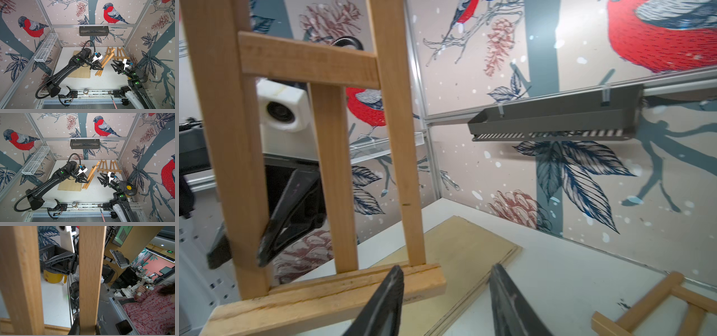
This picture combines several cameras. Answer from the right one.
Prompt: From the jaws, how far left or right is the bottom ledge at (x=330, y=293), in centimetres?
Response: Left by 9.7 cm

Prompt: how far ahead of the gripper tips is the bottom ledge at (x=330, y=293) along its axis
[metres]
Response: Around 0.032 m

